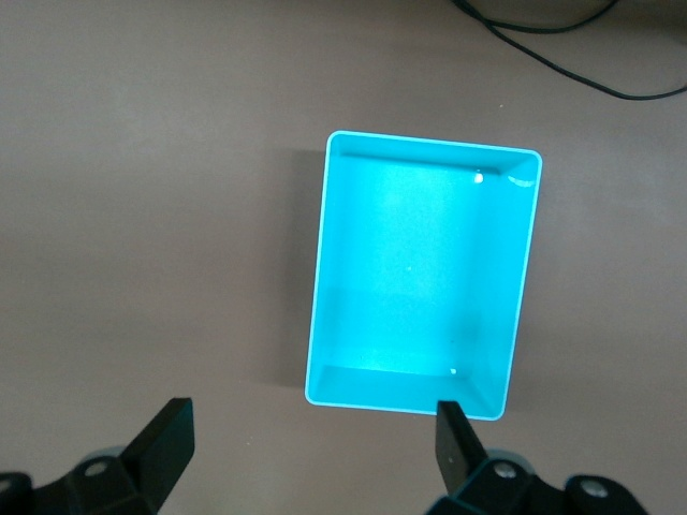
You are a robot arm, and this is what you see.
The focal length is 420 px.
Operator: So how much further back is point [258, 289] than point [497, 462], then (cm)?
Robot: Something like 47 cm.
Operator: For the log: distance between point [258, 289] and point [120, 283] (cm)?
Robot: It's about 19 cm.
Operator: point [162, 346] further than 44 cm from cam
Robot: Yes
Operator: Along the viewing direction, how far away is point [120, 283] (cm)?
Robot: Somewhere near 58 cm.
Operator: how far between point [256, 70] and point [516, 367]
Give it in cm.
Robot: Just about 55 cm.
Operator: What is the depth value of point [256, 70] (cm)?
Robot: The depth is 55 cm.
